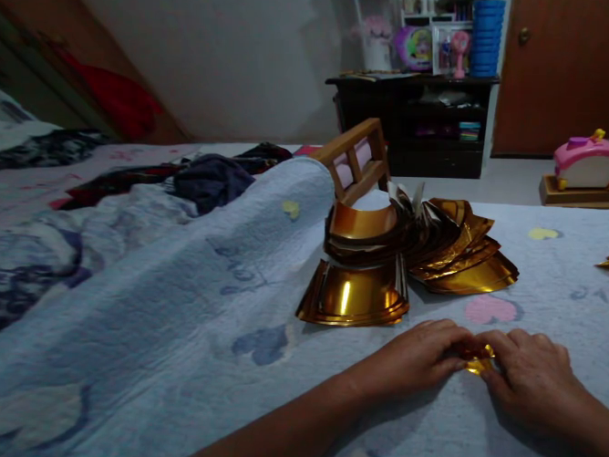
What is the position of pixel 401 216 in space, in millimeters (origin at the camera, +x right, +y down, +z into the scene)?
(129, -27, 405)

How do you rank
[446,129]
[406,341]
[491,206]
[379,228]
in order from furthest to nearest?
1. [446,129]
2. [491,206]
3. [379,228]
4. [406,341]

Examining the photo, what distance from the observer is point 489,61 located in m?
1.302

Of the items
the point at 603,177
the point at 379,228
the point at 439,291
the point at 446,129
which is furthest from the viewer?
the point at 446,129

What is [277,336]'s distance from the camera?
0.377 metres

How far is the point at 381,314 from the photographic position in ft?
1.025

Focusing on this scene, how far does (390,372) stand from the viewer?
0.219m

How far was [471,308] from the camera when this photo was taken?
310 mm

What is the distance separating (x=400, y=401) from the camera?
22.6cm

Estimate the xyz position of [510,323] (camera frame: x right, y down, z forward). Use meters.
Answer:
(0.234, 0.151, 0.270)

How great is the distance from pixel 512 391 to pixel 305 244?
52.1 cm

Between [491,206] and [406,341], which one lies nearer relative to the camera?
[406,341]

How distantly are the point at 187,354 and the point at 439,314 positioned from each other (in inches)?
12.81

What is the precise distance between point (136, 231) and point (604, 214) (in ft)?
2.555

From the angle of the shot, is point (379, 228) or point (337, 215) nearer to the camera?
point (379, 228)

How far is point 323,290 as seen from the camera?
376 mm

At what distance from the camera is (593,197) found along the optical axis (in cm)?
76.7

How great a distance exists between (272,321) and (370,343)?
137mm

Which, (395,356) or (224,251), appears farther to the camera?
(224,251)

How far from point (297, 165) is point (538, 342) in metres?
0.622

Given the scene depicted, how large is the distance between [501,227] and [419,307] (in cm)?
27.1

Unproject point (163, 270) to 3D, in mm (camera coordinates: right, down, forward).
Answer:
(-157, 73, 449)

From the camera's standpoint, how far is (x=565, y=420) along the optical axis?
0.132 meters
